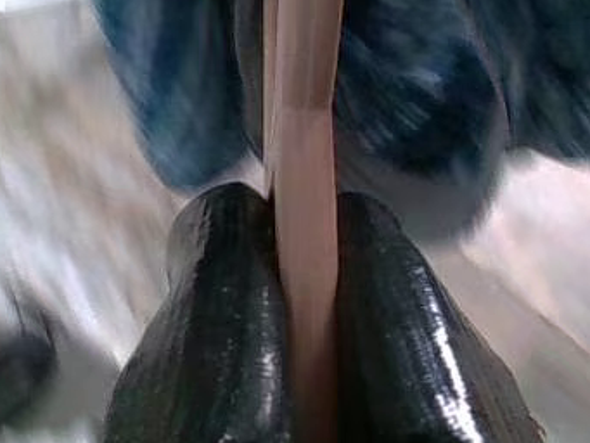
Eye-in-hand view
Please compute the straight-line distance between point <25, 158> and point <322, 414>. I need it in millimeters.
952
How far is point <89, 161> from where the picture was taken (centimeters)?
90.4
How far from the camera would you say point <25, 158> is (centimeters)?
93.7
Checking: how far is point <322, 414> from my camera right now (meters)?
0.065
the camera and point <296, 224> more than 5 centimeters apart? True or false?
True.
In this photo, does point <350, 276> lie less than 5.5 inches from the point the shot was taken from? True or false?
True.
